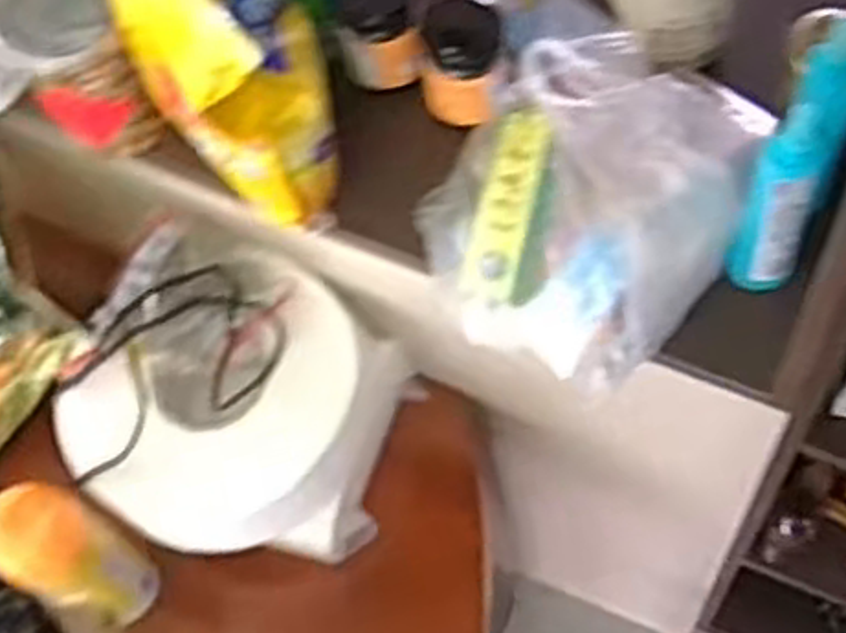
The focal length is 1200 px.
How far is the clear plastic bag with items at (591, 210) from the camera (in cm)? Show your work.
Opposite edges: (691, 75), (505, 353)
True span ≈ 23.5 cm
Span in pixels = √((691 − 505)² + (353 − 75)²) = 334 px
Depth = focal length × true span / span in pixels = 1200 × 23.5 / 334 = 84.4 cm
